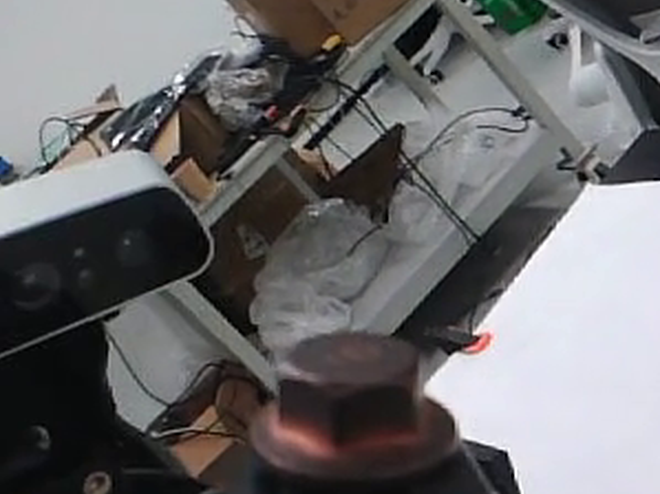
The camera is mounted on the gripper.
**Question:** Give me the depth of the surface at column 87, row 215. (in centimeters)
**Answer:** 24.8 cm

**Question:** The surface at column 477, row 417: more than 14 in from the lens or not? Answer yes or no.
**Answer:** yes

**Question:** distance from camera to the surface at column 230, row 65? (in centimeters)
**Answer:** 316.2 cm

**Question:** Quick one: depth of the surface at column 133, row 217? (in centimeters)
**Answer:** 25.5 cm

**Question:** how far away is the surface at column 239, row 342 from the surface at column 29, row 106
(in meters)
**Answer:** 1.960 m

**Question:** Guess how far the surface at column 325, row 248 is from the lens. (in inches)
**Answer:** 129.5 in

